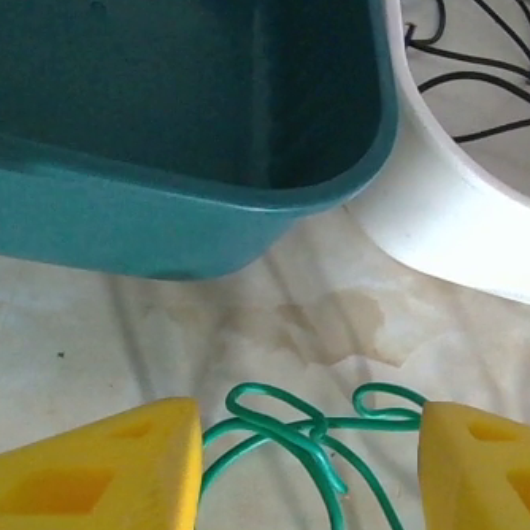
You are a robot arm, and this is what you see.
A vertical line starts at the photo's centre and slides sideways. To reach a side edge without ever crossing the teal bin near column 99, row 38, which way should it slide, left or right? Right
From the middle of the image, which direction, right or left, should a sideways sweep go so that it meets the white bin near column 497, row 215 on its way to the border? Right
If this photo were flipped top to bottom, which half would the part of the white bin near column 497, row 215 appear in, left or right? Right
